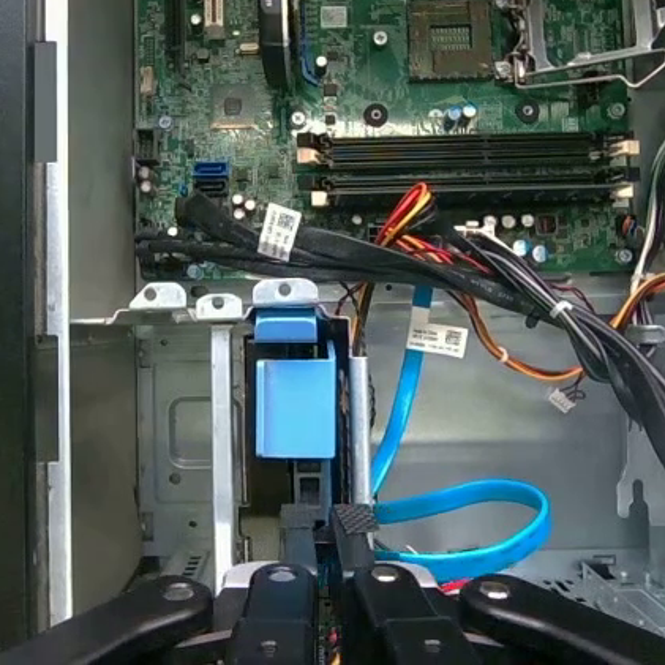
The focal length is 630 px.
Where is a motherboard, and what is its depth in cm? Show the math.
Location: (334, 63)
Opposite edges: (138, 89), (626, 89)
Apparent span = 626 - 138 = 488 px
Actual span ≈ 24.2 cm
Distance = focal length * actual span / apparent span = 630 * 24.2 / 488 = 31.2 cm
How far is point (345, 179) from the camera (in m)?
0.301
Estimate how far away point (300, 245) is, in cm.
23.8
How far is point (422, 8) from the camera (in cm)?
31.3
